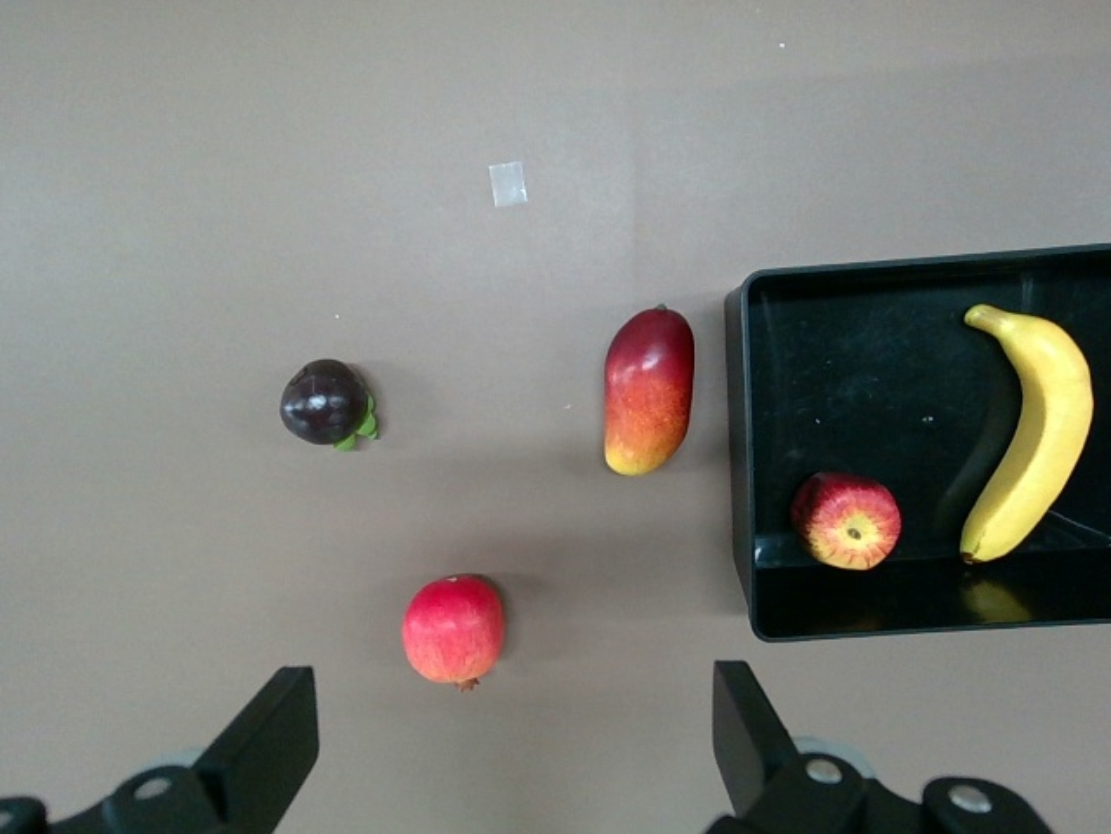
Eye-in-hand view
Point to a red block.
Not visible
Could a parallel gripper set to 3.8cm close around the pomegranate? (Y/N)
N
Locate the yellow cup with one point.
Yellow cup not visible
